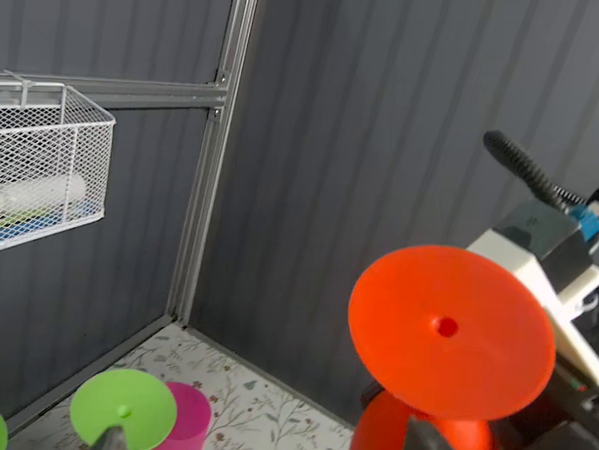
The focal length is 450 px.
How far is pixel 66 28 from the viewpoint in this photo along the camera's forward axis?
50.3 centimetres

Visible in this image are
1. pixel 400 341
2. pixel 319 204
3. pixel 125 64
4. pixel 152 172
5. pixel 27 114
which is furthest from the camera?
pixel 319 204

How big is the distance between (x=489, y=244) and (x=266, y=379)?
722mm

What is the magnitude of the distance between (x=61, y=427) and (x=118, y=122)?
16.66 inches

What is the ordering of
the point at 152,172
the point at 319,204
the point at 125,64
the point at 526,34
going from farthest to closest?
1. the point at 319,204
2. the point at 152,172
3. the point at 526,34
4. the point at 125,64

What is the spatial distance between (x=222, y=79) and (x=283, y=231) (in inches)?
11.54

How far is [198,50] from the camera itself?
751mm

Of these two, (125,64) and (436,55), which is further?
(436,55)

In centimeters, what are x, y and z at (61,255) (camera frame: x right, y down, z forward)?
(-34.8, 4.0, 64.4)

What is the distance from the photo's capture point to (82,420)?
0.32 m

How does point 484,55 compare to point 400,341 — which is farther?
point 484,55

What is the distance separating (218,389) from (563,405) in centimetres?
67.8

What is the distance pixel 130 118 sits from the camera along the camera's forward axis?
26.23 inches

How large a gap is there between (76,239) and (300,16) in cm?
50.5

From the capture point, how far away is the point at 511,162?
0.895 feet

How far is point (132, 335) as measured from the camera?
0.90 meters

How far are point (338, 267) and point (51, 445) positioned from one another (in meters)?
0.52

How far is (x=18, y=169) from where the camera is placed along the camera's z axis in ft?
1.34

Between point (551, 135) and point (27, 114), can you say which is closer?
point (27, 114)

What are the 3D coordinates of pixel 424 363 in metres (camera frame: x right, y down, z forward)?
(0.045, 0.047, 0.176)

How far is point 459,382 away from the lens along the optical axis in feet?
0.56

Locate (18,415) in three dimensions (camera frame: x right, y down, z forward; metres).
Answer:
(-0.418, 0.261, 0.666)

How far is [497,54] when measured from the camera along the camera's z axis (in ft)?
2.23
